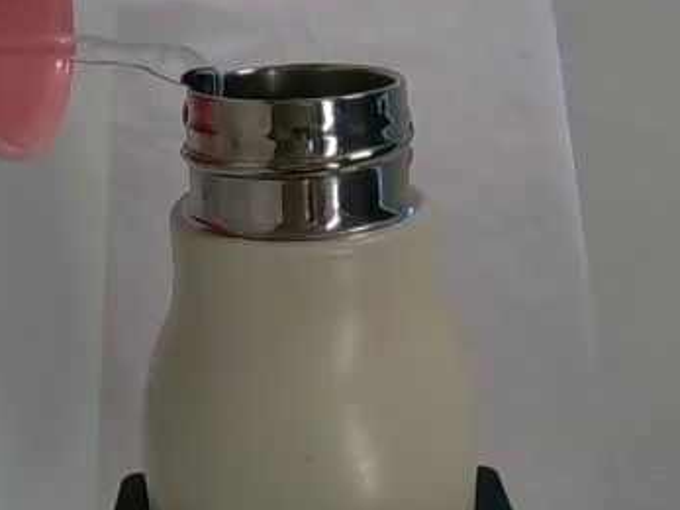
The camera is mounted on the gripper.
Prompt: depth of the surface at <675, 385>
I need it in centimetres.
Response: About 75.8 centimetres

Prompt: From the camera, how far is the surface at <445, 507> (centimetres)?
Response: About 14.9 centimetres

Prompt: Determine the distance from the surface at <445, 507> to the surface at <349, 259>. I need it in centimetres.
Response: About 5.3 centimetres

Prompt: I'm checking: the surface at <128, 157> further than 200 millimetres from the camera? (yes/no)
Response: Yes

